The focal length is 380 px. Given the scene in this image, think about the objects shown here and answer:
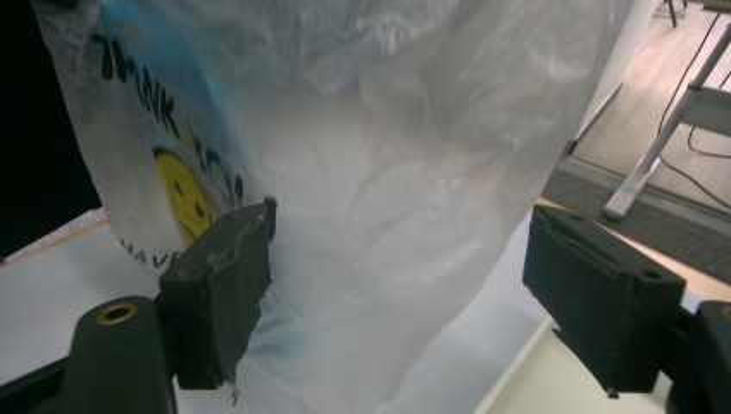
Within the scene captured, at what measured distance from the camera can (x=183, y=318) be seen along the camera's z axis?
64 mm

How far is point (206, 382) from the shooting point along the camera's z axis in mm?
67

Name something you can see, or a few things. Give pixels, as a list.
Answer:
- bag (388, 173)

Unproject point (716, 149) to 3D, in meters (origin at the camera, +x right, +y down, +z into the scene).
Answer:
(1.608, -0.262, 1.705)

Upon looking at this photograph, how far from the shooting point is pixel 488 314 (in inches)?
13.98

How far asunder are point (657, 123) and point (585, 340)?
7.674 ft

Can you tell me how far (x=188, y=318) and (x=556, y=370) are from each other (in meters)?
0.336

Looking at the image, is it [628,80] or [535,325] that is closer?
[535,325]

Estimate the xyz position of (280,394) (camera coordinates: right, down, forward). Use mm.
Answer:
(-68, 150, 299)

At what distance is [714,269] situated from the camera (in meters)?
1.211

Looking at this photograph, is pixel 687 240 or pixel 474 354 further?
pixel 687 240

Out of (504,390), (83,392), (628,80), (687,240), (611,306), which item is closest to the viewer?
(83,392)

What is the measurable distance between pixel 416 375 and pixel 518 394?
3.20 inches

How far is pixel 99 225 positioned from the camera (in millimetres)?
438

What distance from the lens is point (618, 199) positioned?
140.2 cm

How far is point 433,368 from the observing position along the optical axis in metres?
0.317

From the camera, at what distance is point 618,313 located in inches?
2.64

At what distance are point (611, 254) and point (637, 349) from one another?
0.017 m
